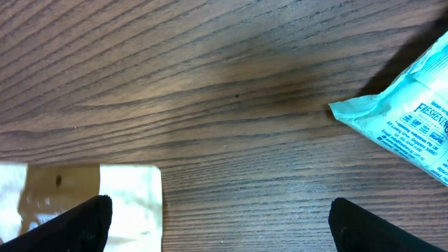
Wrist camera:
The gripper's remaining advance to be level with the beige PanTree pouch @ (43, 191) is 7.1 cm.
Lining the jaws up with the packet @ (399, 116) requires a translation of 7.2 cm right and 3.6 cm up.
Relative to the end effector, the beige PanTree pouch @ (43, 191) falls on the left.
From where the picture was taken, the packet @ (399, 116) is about 9.1 cm away.
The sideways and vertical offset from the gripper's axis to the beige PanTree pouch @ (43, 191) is 14.6 cm left and 5.4 cm down.
